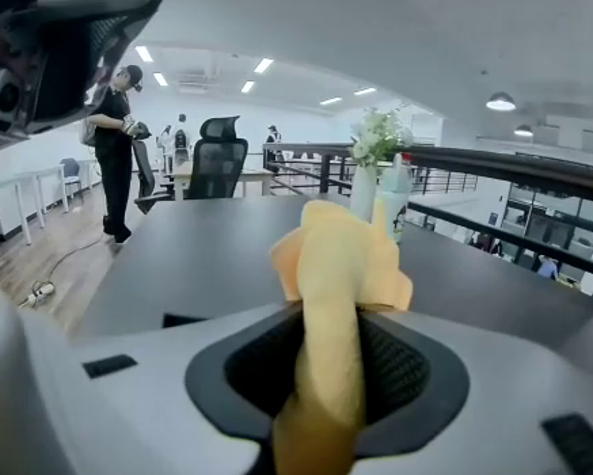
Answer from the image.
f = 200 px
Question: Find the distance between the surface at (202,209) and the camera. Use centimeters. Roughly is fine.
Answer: Approximately 67 centimeters.

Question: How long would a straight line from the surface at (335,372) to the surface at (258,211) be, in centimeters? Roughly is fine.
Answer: That's roughly 64 centimeters.

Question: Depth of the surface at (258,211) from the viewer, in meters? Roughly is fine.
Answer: 0.70 meters, roughly.

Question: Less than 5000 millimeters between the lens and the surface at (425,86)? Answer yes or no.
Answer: Yes.

